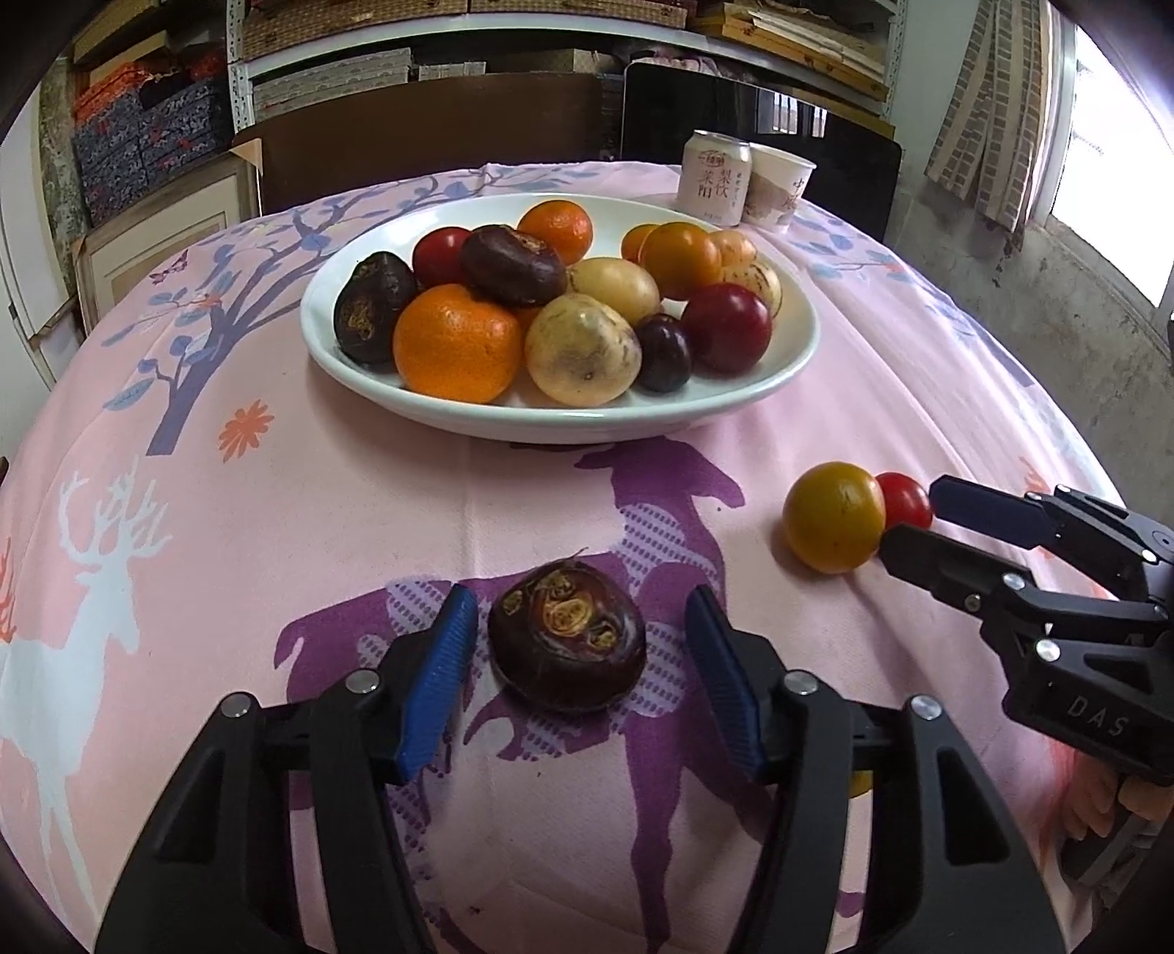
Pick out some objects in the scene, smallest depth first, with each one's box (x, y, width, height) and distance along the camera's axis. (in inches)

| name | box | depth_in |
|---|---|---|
| dark brown water chestnut | [488, 559, 158, 155] | 4.0 |
| white oval plate | [301, 193, 519, 252] | 4.8 |
| yellow-orange tomato | [780, 462, 106, 113] | 4.9 |
| dark brown water chestnut | [459, 225, 108, 82] | 5.4 |
| pale yellow potato | [525, 292, 116, 115] | 5.5 |
| dark brown water chestnut | [333, 252, 86, 113] | 6.1 |
| red cherry tomato | [412, 227, 58, 61] | 6.3 |
| red cherry tomato | [680, 283, 93, 91] | 6.6 |
| pale yellow potato | [567, 258, 94, 69] | 6.6 |
| yellow-orange tomato | [639, 222, 84, 78] | 6.9 |
| pale yellow potato | [722, 257, 61, 64] | 7.2 |
| yellow-orange tomato | [710, 229, 47, 38] | 8.2 |
| yellow-orange tomato | [621, 224, 36, 40] | 9.0 |
| white beverage can | [677, 131, 75, 96] | 12.4 |
| white paper cup | [742, 143, 74, 87] | 12.7 |

